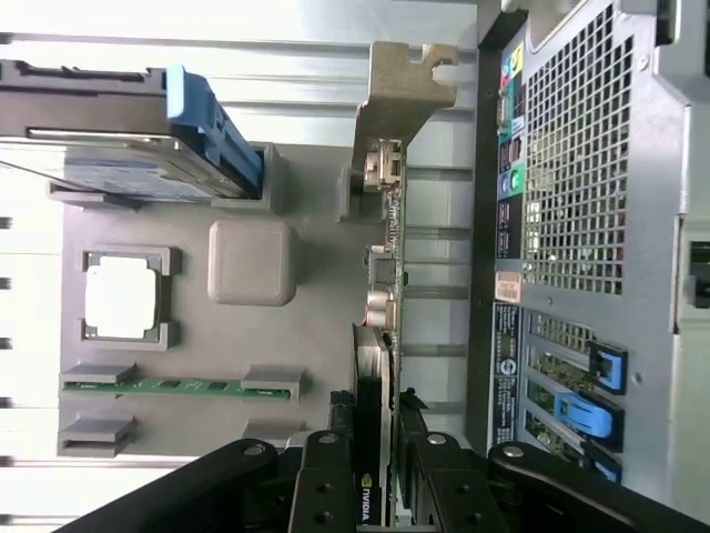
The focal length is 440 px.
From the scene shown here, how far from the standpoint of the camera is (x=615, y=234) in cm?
15.9

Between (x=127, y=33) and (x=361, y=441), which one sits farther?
(x=127, y=33)

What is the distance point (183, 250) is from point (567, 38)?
0.24 meters

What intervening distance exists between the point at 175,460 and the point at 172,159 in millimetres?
223

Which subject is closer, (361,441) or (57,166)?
(361,441)

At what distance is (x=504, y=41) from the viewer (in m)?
0.26

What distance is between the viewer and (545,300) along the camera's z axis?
21.2 cm

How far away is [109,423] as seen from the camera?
27.8cm

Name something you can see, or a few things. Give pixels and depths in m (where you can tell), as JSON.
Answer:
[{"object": "gpu", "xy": [382, 277]}, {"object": "grey parts tray", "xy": [312, 333], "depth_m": 0.290}]

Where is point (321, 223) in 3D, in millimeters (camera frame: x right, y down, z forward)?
(-22, -31, 288)

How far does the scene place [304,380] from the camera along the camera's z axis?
291mm

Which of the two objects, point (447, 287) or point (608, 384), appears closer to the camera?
point (608, 384)

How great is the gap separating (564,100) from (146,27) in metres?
0.26

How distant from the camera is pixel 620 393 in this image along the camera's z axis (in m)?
0.15

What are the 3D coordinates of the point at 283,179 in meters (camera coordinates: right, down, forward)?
(-0.045, -0.059, 0.281)

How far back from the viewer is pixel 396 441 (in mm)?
131

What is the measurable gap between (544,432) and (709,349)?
135mm

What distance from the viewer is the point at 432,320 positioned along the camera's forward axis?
0.30 m
